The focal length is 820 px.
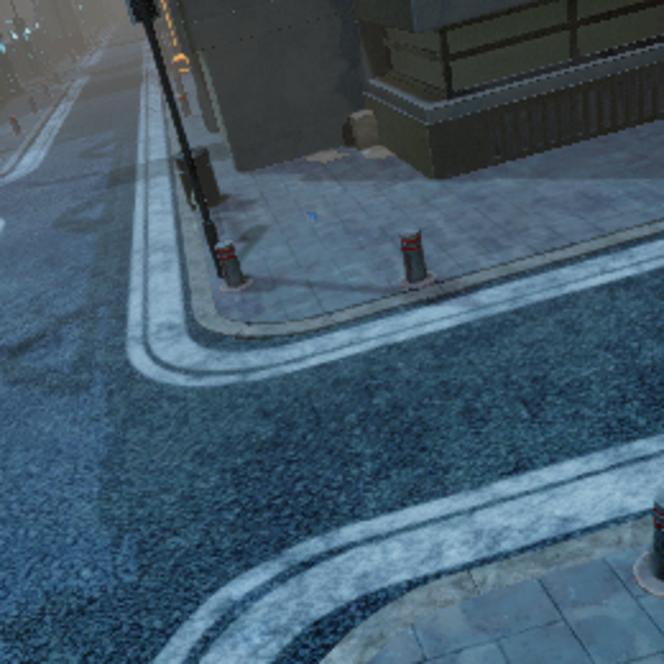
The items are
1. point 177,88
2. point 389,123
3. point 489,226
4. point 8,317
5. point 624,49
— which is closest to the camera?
point 489,226

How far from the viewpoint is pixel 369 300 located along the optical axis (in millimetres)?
9402

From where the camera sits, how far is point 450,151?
511 inches

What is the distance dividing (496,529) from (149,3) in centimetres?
756

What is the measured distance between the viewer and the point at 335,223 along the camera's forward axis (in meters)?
12.3

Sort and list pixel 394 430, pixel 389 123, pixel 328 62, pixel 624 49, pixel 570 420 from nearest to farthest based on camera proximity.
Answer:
pixel 570 420 < pixel 394 430 < pixel 624 49 < pixel 389 123 < pixel 328 62

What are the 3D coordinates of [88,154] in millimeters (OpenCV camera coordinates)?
(-6443, -4437, 22966)

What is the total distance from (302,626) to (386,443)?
82.1 inches

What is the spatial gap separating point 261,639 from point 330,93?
13.1m

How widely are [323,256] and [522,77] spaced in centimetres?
451

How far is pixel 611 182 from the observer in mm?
11231

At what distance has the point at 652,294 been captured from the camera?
8084mm

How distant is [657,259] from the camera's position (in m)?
8.82

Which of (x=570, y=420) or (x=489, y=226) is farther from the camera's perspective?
(x=489, y=226)

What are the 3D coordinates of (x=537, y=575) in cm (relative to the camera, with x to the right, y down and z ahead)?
(127, 151, 483)

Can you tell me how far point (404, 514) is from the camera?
225 inches

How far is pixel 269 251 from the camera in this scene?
465 inches

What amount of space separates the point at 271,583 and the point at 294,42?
12600 millimetres

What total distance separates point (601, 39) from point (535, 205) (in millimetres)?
3713

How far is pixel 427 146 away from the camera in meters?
13.0

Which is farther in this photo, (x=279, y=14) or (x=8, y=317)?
(x=279, y=14)

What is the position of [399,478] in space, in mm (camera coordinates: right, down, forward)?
(517, 1145, 6144)

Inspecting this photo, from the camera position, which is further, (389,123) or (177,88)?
(177,88)
